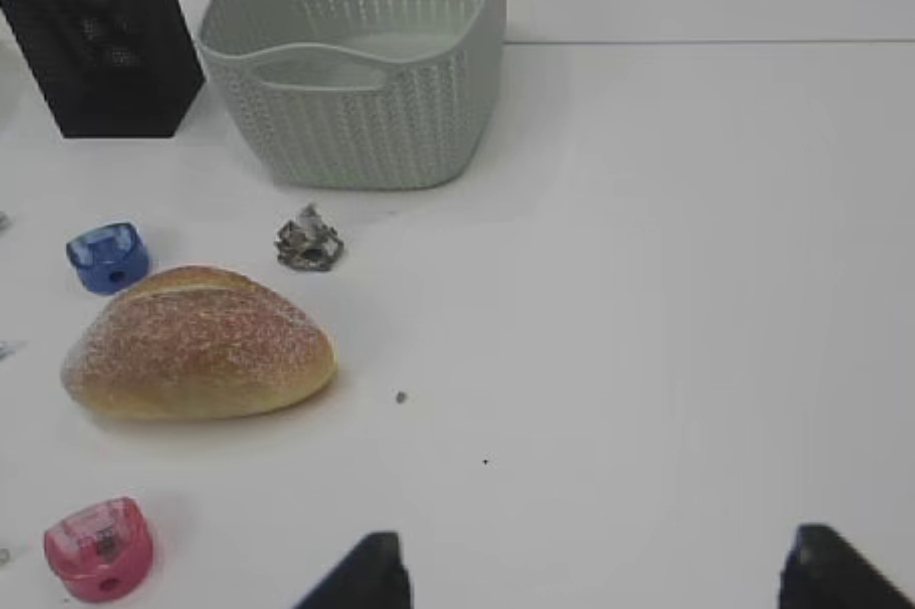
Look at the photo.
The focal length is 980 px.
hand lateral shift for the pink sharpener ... left 19.1 centimetres
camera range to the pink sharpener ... 39.8 centimetres
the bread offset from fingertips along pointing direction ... 29.0 centimetres
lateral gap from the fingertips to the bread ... left 16.0 centimetres
